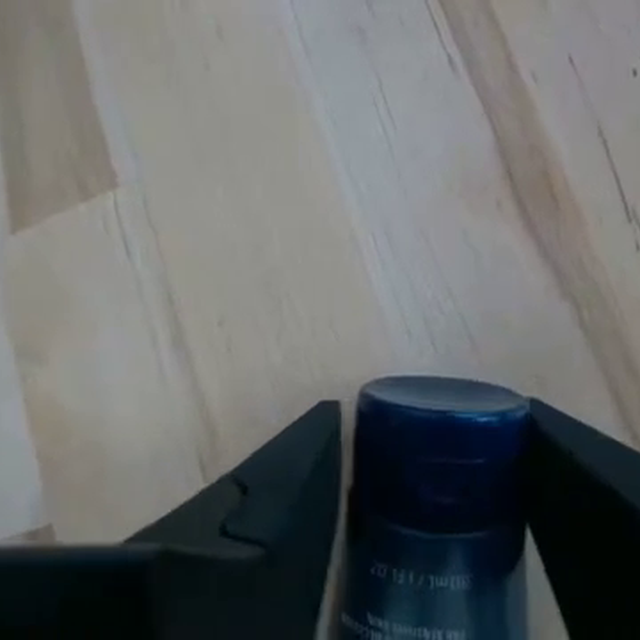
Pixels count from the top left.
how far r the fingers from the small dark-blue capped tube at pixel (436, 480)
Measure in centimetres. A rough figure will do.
2 cm
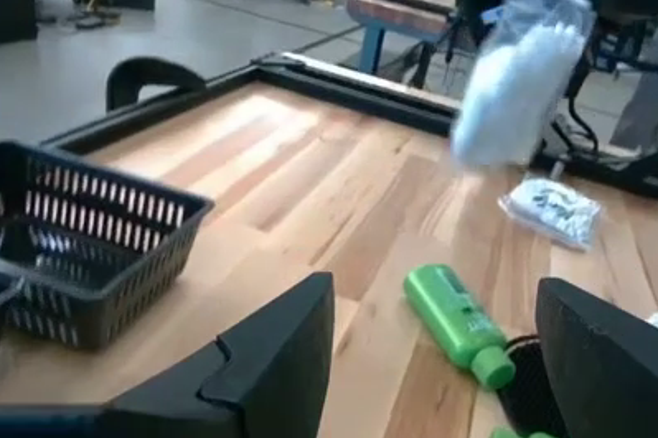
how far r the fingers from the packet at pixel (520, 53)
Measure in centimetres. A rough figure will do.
17 cm
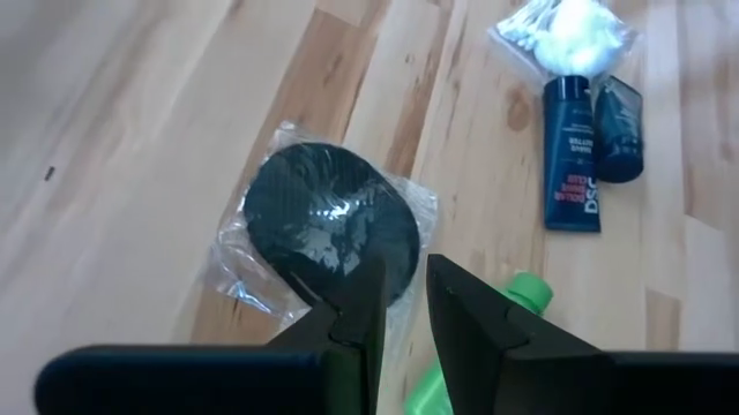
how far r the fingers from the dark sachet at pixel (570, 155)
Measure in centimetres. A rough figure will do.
19 cm
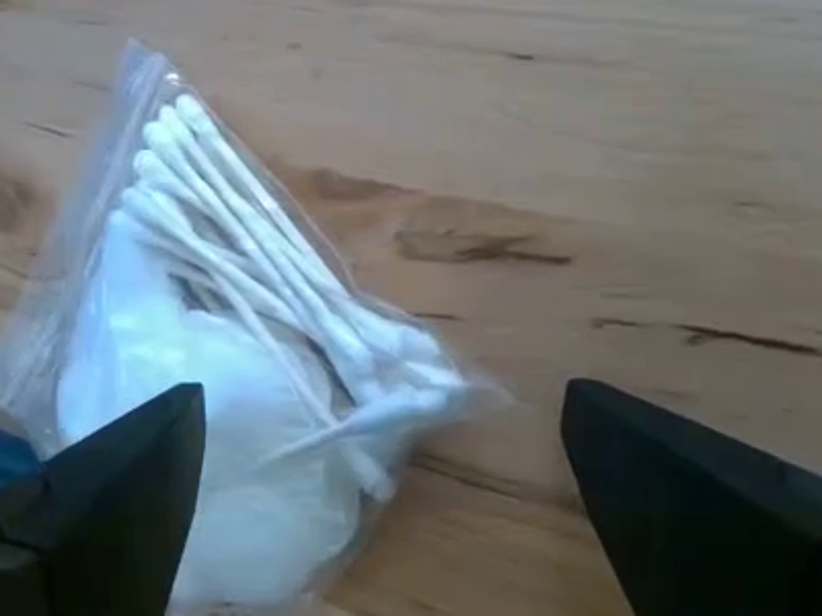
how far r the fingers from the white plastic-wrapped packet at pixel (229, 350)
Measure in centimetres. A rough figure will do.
4 cm
